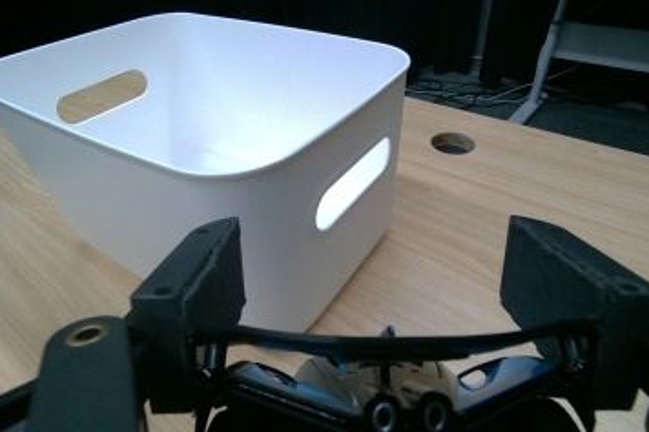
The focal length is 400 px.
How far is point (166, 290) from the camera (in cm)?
6.8
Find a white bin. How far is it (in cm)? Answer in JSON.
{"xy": [254, 135], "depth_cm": 39.4}
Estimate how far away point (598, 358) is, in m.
0.068
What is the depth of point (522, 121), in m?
1.725
